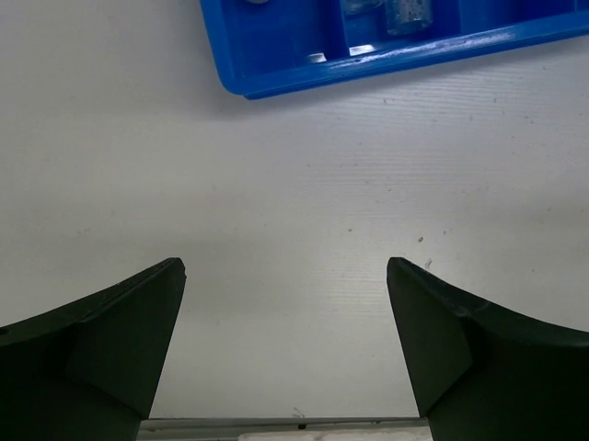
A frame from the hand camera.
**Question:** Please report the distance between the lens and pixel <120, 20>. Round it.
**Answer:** 30 centimeters

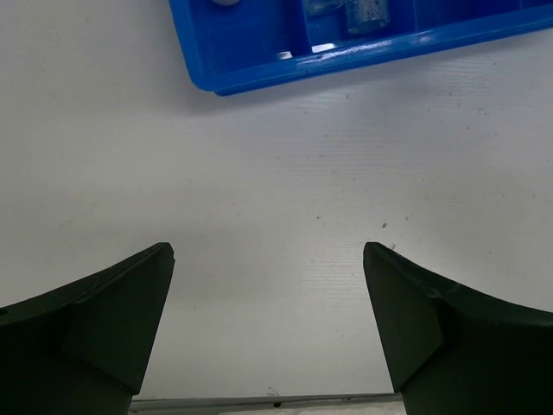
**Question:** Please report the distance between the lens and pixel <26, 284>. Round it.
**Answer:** 35 centimeters

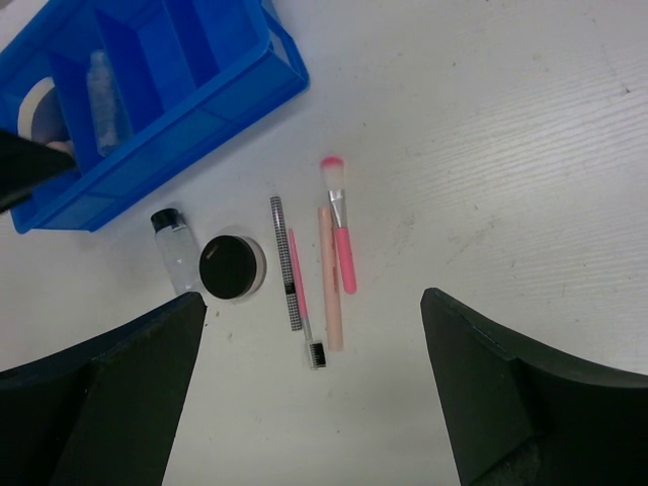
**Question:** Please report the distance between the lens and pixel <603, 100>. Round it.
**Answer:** 29 centimeters

